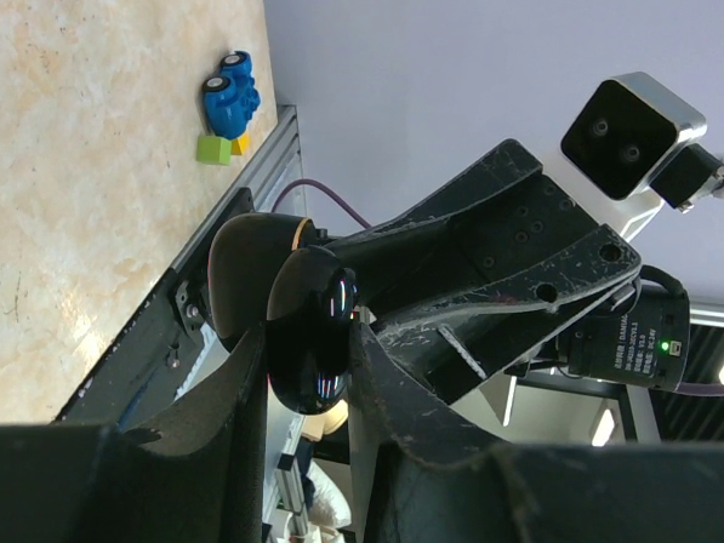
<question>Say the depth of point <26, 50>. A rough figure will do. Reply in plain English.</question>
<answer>Roughly 29 cm.</answer>
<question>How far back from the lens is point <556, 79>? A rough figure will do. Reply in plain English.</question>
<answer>69 cm.</answer>
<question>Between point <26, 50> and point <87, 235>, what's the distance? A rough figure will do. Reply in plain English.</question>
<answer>About 13 cm apart.</answer>
